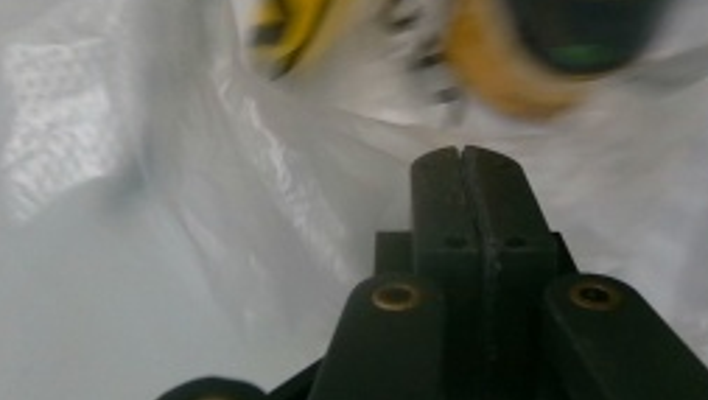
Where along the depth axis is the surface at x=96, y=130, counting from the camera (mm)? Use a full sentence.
In this image, the depth of the surface at x=96, y=130 is roughly 166 mm.
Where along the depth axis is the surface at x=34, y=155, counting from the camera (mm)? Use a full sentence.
In this image, the depth of the surface at x=34, y=155 is roughly 164 mm.
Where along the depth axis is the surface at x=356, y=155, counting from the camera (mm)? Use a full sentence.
In this image, the depth of the surface at x=356, y=155 is roughly 161 mm.
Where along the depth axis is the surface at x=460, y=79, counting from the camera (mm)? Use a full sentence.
In this image, the depth of the surface at x=460, y=79 is roughly 157 mm.
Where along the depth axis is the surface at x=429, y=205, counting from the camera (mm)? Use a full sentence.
In this image, the depth of the surface at x=429, y=205 is roughly 90 mm.
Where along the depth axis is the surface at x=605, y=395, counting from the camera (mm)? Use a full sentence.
In this image, the depth of the surface at x=605, y=395 is roughly 56 mm.
